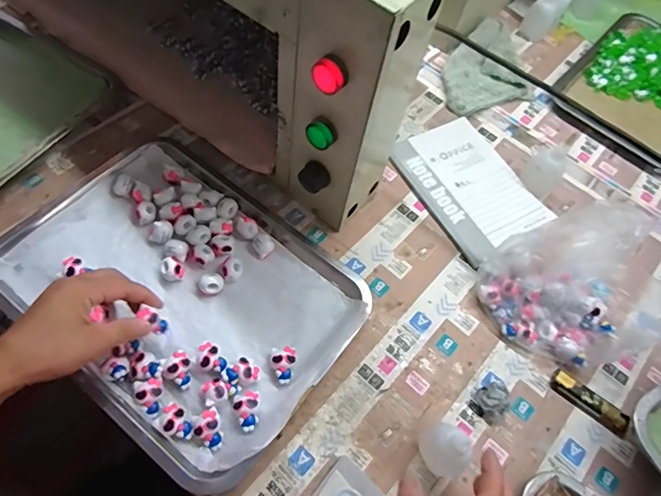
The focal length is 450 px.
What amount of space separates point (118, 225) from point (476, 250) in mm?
417

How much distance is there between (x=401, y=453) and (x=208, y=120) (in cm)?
46.0

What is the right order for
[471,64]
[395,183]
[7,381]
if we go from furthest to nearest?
[471,64]
[395,183]
[7,381]

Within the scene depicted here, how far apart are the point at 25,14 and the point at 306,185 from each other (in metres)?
0.54

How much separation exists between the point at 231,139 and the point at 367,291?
0.27 metres

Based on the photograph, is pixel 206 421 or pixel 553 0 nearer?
pixel 206 421

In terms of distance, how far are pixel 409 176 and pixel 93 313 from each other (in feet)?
1.30

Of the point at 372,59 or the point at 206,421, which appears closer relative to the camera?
the point at 372,59

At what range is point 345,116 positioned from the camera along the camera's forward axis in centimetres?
40.0

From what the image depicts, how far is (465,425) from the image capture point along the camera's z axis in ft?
1.50

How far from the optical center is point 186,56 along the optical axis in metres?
0.63

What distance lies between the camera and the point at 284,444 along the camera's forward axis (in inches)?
16.60

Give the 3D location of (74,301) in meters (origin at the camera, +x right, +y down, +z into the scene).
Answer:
(-0.206, 0.043, 0.358)

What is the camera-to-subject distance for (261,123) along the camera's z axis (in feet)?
1.91

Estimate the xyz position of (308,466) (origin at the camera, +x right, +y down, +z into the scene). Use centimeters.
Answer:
(-2.0, 20.1, 41.6)

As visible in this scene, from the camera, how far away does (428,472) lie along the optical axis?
0.43 m

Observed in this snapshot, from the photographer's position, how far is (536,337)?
0.49 meters

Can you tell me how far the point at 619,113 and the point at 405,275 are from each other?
0.45m

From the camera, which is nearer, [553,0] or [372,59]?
[372,59]

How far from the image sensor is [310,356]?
462 millimetres

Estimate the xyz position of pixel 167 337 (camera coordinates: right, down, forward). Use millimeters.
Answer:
(-166, 90, 453)

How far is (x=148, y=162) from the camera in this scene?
21.43 inches

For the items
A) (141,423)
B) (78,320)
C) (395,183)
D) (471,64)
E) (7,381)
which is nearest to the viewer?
(7,381)
